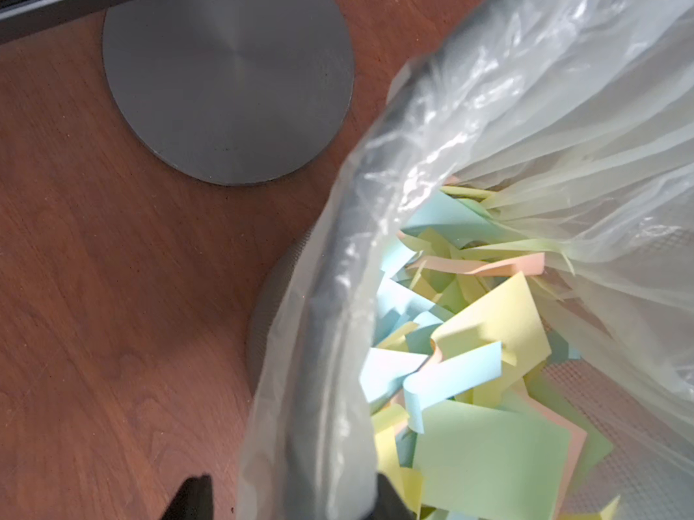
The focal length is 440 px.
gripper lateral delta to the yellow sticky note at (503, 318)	Right: 115 millimeters
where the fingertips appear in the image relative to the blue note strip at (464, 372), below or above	Below
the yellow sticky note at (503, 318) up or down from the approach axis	Down
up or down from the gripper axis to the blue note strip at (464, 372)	Down
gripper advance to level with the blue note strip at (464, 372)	102 millimeters
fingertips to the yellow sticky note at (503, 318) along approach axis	130 millimeters
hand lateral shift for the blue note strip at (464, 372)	Right: 86 millimeters
